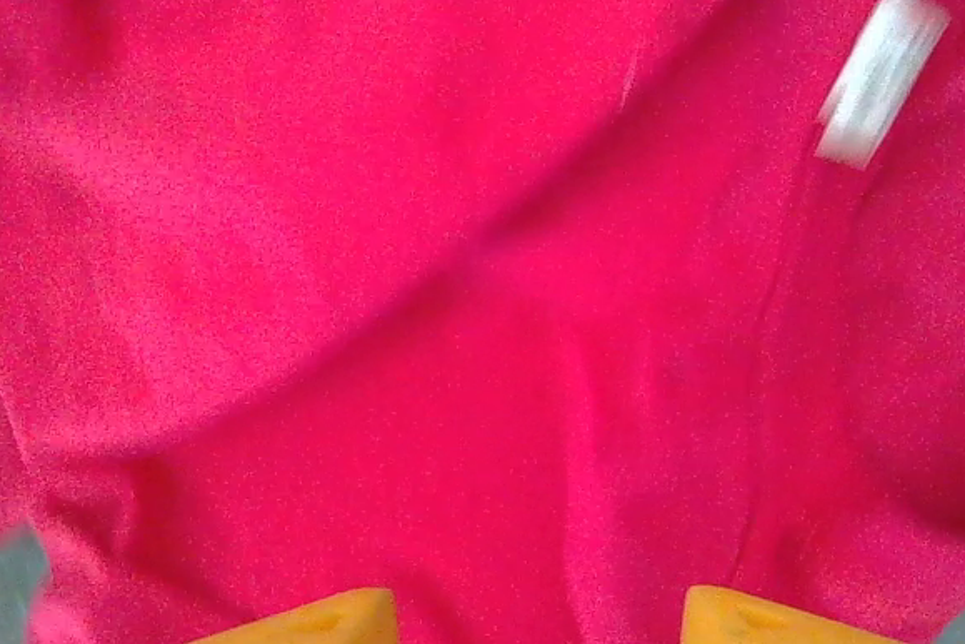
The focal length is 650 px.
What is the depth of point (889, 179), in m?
0.152
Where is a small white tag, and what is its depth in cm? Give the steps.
Position in the image: (875, 67)
Opposite edges: (851, 55), (910, 88)
Size in pixels = √((910 − 851)² + (88 − 55)²) = 68 px
True size ≈ 1.4 cm
Distance from the camera = focal length × true size / size in pixels = 650 × 1.4 / 68 = 13.4 cm
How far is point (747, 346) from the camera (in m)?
0.163
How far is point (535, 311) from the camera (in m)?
0.171
